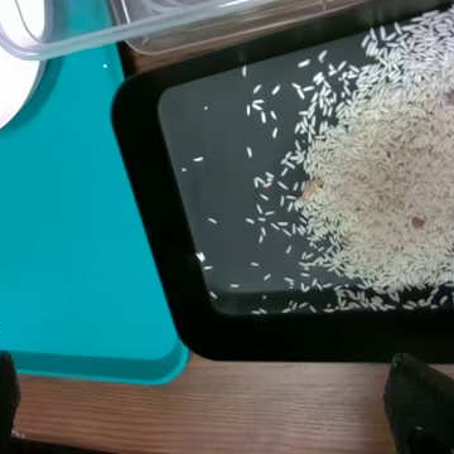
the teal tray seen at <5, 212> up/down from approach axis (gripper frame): 6.3 cm down
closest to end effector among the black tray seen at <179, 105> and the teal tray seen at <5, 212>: the black tray
